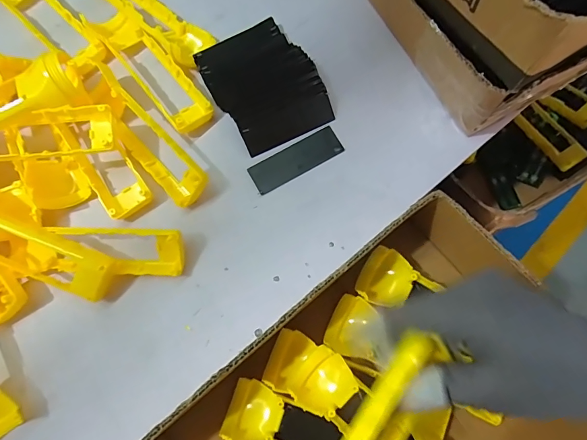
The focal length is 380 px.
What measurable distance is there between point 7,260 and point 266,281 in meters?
0.231

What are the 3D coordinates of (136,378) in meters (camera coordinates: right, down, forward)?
(-0.138, 0.139, 0.337)

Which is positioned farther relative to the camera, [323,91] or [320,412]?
[323,91]

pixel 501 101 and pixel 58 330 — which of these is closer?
pixel 501 101

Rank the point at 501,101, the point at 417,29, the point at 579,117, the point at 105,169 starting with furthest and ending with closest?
the point at 579,117
the point at 105,169
the point at 417,29
the point at 501,101

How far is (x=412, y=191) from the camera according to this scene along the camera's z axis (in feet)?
1.181

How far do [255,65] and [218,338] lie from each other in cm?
26.5

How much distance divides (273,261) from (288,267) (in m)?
0.016

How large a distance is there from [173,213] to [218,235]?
0.050 metres

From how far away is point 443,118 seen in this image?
1.245 feet

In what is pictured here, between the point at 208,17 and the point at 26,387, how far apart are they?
39.7cm

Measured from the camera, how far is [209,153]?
0.376 metres

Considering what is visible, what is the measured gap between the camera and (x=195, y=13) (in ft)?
1.341

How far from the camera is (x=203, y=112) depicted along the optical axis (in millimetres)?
376

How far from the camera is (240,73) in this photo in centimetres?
37.9

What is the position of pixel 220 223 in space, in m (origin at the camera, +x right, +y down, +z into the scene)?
(-0.069, 0.003, 0.361)

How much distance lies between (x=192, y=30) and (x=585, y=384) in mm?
429

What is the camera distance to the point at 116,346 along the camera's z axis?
1.119 feet

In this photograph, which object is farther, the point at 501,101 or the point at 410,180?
the point at 410,180

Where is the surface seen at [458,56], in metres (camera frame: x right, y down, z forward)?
(0.137, -0.135, 0.315)

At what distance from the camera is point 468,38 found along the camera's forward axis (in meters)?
0.303

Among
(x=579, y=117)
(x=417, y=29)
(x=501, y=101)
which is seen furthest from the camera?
(x=579, y=117)

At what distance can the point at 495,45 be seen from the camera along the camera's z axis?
0.922 feet
